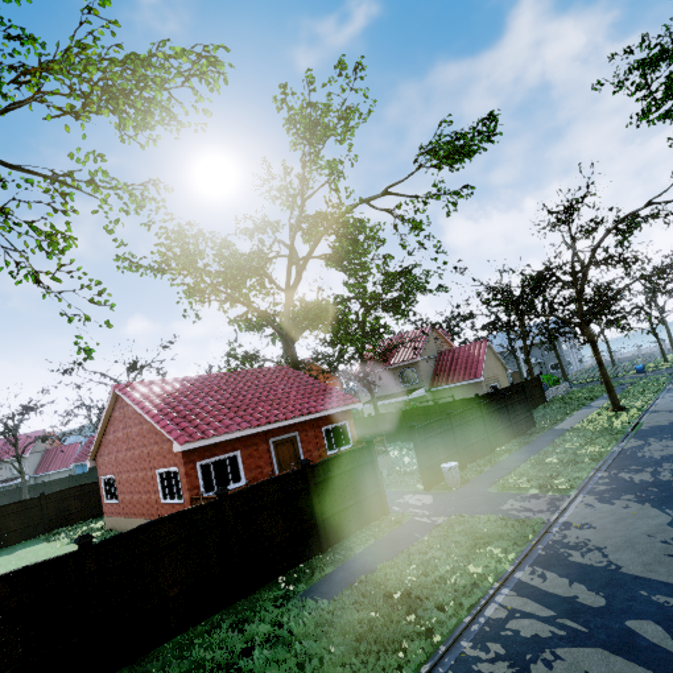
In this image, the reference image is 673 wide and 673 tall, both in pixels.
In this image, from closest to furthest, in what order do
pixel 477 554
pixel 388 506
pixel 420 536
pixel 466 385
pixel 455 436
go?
1. pixel 477 554
2. pixel 420 536
3. pixel 388 506
4. pixel 455 436
5. pixel 466 385

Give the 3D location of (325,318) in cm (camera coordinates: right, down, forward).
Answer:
(-82, -120, 3012)

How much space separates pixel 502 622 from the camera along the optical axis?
700cm

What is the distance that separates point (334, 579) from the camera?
993 cm

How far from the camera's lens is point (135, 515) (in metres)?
19.3

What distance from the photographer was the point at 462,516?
12.3 m

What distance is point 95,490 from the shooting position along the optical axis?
27.9m

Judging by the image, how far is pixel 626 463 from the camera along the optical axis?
569 inches

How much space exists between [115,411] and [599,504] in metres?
20.0

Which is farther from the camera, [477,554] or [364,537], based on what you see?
[364,537]

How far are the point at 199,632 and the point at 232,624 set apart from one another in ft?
2.23

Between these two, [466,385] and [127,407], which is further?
[466,385]

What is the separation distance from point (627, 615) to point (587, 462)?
1027 cm

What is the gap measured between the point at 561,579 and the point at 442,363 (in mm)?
34112

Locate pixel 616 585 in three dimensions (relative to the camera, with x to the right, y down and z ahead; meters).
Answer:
(4.94, 4.40, 7.33)

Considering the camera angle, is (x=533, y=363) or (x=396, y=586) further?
(x=533, y=363)

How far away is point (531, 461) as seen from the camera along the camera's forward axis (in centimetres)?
1729

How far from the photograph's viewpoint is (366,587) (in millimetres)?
8877

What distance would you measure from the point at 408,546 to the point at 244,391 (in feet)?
42.1

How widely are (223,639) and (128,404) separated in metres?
13.6

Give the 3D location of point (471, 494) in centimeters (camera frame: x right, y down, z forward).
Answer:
(465, 546, 1439)

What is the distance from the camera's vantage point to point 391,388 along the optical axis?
42171 mm

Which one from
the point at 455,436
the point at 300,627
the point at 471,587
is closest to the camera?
the point at 300,627
